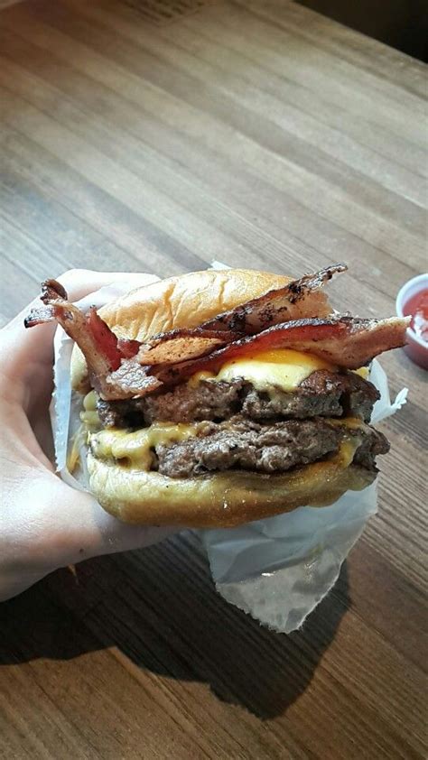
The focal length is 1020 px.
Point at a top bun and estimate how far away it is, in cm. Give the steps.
Position in the image: (178, 305)
Edge pixels: (73, 348), (290, 278)
Apparent size = √((290 - 73)² + (348 - 278)²) = 228 px
Real size ≈ 8.0 cm
Depth = focal length × real size / apparent size = 1020 × 8.0 / 228 = 35.8 cm
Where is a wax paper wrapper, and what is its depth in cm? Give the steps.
Position in the image: (263, 546)
Edge pixels: (54, 346), (333, 584)
Apparent size = √((333 - 54)² + (584 - 346)²) = 367 px
Real size ≈ 13.5 cm
Depth = focal length × real size / apparent size = 1020 × 13.5 / 367 = 37.5 cm
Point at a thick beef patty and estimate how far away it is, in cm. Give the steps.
Position in the image: (246, 403)
Edge pixels: (100, 411), (376, 392)
Apparent size = √((376 - 100)² + (411 - 392)²) = 277 px
Real size ≈ 9.1 cm
Depth = focal length × real size / apparent size = 1020 × 9.1 / 277 = 33.5 cm
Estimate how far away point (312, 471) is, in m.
0.33
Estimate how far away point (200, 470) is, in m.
0.33
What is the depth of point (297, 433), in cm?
32.8
